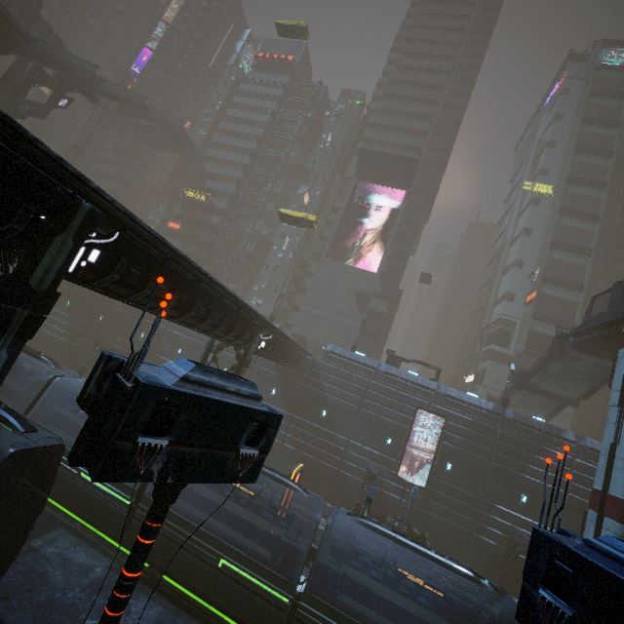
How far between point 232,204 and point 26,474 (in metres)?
50.2

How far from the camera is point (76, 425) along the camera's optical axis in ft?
60.2

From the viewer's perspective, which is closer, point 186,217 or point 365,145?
point 365,145

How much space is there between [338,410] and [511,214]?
58.7m

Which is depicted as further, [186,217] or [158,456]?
[186,217]

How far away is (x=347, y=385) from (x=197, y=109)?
244 ft

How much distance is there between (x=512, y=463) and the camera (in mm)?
27094

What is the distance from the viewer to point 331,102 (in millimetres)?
61406

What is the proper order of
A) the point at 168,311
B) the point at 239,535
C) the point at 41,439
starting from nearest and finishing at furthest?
the point at 168,311, the point at 239,535, the point at 41,439

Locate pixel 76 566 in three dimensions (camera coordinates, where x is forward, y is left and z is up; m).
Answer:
(13.48, 10.18, -11.02)

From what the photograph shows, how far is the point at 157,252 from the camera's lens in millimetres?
9828

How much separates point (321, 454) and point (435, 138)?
177ft

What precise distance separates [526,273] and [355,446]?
41221mm

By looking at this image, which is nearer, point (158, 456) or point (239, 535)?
point (158, 456)

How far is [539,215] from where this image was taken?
52.2m

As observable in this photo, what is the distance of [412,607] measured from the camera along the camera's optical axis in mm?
11953

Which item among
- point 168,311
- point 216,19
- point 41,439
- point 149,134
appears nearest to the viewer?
point 168,311

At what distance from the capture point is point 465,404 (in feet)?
96.6

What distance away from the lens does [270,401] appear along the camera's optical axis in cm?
3244

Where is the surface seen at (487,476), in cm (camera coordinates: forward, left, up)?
(2734, -1542, -1440)

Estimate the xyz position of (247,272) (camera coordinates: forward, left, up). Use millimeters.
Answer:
(53031, 11021, 6712)

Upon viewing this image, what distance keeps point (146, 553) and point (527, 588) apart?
17.9 ft

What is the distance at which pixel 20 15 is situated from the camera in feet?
142
